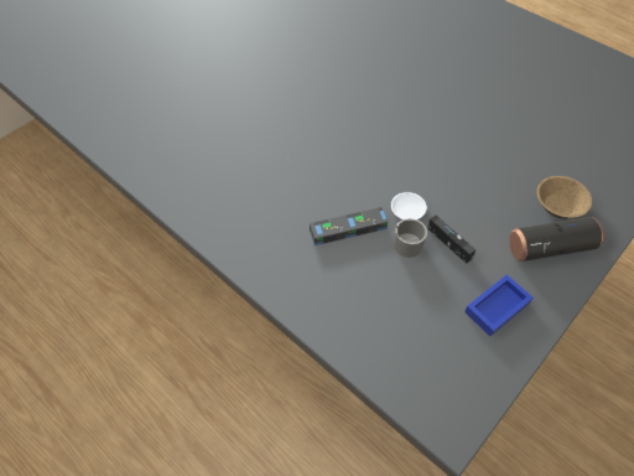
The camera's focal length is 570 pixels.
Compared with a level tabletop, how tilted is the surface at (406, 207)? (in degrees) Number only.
0
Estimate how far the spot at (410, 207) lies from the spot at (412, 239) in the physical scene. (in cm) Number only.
6.9
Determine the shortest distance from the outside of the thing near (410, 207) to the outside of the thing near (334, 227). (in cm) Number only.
1.9
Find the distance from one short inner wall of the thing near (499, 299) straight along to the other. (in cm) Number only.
7.4
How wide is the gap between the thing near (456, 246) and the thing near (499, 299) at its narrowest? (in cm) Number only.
5.8
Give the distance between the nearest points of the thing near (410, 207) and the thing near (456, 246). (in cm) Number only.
1.9
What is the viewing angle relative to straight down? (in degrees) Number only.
35
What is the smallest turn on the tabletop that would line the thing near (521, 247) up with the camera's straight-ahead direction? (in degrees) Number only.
80
